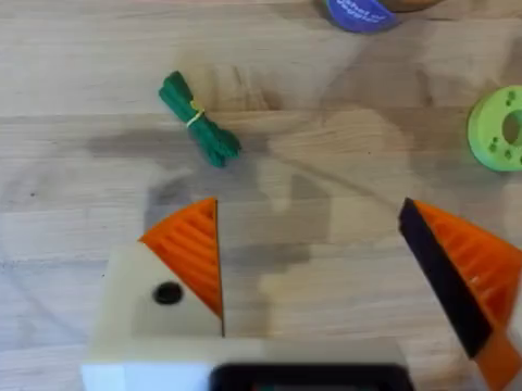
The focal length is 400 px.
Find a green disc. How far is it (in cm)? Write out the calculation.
Location: (506, 150)
Endpoints: (511, 86), (511, 171)
Apparent size = 171 − 86 = 85 px
Real size ≈ 8.8 cm
Depth = focal length × real size / apparent size = 400 × 8.8 / 85 = 41.4 cm
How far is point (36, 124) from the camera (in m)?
0.378
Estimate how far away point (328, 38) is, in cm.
40.6
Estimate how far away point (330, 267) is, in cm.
42.3
